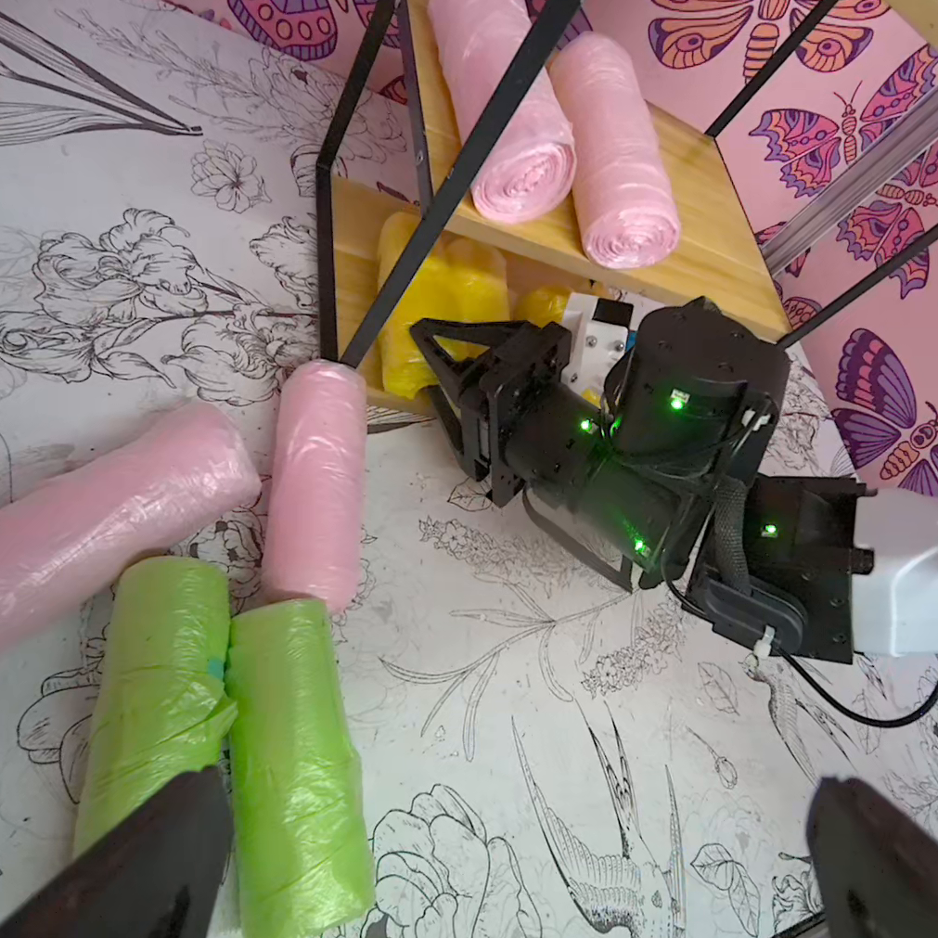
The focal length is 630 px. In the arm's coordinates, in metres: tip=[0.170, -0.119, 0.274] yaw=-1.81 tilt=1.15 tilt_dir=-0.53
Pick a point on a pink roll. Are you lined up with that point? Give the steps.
Pink roll: pixel (30, 558)
Spot straight below the gripper: (206, 876)
Offset right in the picture ≈ -0.106 m
Offset up in the picture ≈ 0.104 m
Picture right, in the arm's axes = (cos(yaw), sin(yaw)) = (cos(-1.81), sin(-1.81)) = (-0.237, -0.972)
Picture up, in the arm's axes = (-sin(yaw), cos(yaw)) = (0.972, -0.237)
Move = offset right × picture right + offset up × picture up = -0.106 × (-0.237, -0.972) + 0.104 × (0.972, -0.237) = (0.126, 0.078) m
New position = tip + move = (0.170, -0.119) + (0.126, 0.078) = (0.296, -0.041) m
Distance to move = √(0.126² + 0.078²) = 0.148 m
Lined up (within 0.02 m)? 0.148 ≥ 0.02, so no
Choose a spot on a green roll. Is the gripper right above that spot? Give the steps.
Green roll: pixel (296, 764)
Spot straight below the gripper: (206, 876)
Offset right in the picture ≈ 0.019 m
Offset up in the picture ≈ 0.040 m
Picture right, in the arm's axes = (cos(yaw), sin(yaw)) = (cos(-1.81), sin(-1.81)) = (-0.237, -0.972)
Picture up, in the arm's axes = (-sin(yaw), cos(yaw)) = (0.972, -0.237)
Move = offset right × picture right + offset up × picture up = 0.019 × (-0.237, -0.972) + 0.040 × (0.972, -0.237) = (0.034, -0.028) m
New position = tip + move = (0.170, -0.119) + (0.034, -0.028) = (0.204, -0.147) m
Distance to move = √(0.034² + (-0.028)²) = 0.044 m
Lined up (within 0.02 m)? 0.044 ≥ 0.02, so no
